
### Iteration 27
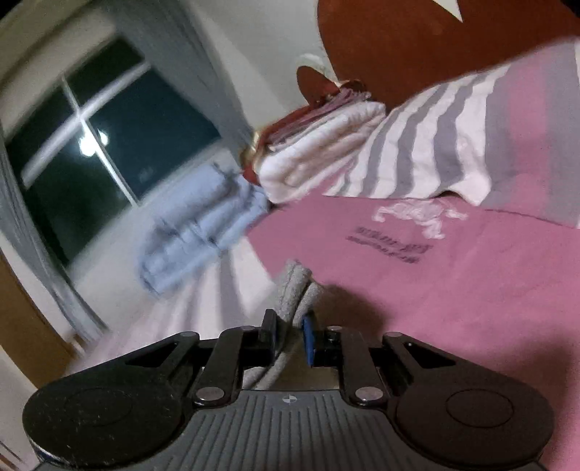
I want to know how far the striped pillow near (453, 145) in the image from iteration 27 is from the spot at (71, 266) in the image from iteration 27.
Best guess: 225 centimeters.

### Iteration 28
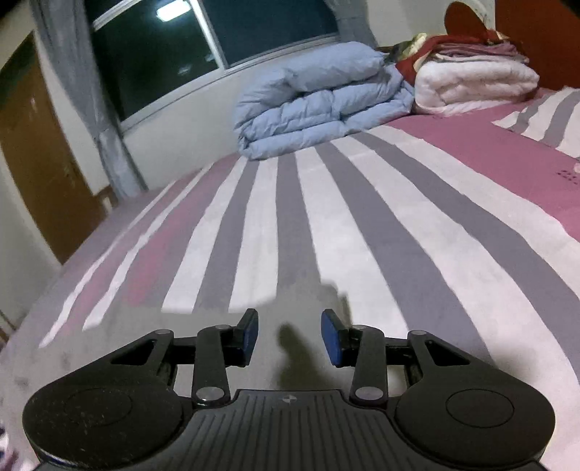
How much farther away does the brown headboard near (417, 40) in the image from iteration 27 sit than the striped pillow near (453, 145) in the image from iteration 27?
Roughly 19 centimeters.
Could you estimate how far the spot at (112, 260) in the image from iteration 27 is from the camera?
Approximately 162 centimeters.
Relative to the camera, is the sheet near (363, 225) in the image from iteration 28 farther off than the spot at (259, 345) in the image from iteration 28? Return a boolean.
true
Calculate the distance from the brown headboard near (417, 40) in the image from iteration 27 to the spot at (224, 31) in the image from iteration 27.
I get 162 centimeters.
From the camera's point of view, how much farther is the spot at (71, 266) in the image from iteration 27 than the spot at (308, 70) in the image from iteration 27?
Depth difference is 50 centimeters.
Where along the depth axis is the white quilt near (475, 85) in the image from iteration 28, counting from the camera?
Roughly 52 centimeters from the viewpoint.
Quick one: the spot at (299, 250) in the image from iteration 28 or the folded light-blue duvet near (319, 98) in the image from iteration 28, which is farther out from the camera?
Looks like the folded light-blue duvet near (319, 98) in the image from iteration 28.
